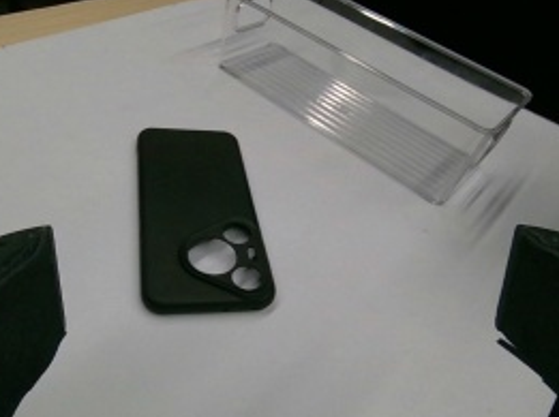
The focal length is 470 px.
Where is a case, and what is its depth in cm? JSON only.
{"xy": [198, 217], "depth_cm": 30.1}
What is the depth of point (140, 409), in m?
0.222
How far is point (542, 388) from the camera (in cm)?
27.4
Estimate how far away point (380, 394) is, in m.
0.252
